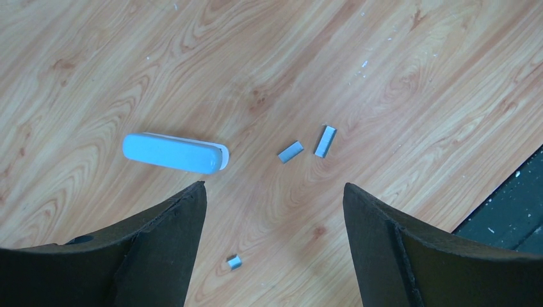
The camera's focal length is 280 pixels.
Q: Give me the range from the camera to the spot at pixel [513, 15].
A: 0.30 m
Q: What distance is there between the spot at pixel [513, 15] and the spot at pixel [492, 117]?
A: 0.11 m
Q: Tell me the distance from the camera to the spot at pixel [200, 201].
A: 0.14 m
